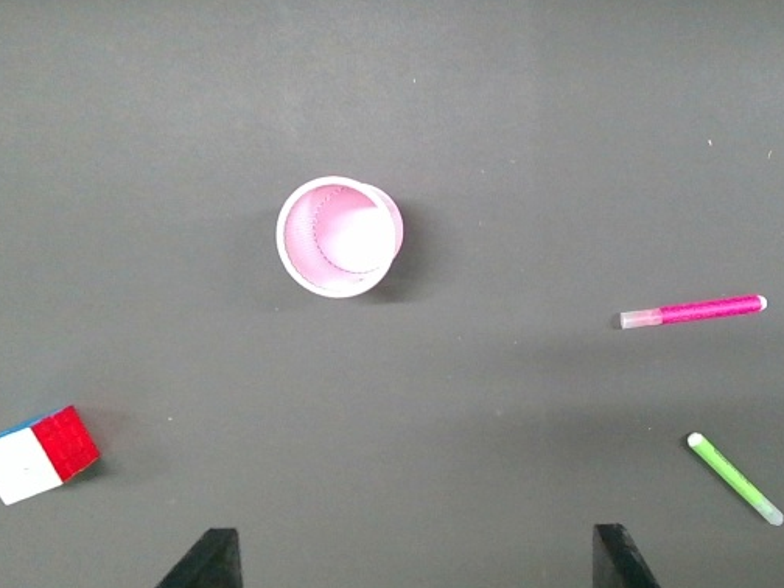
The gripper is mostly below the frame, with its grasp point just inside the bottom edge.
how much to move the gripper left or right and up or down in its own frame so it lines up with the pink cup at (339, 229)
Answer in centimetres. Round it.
Move the gripper 10 cm to the left and 13 cm up.
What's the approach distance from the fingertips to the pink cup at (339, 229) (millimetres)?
Approx. 391 mm.
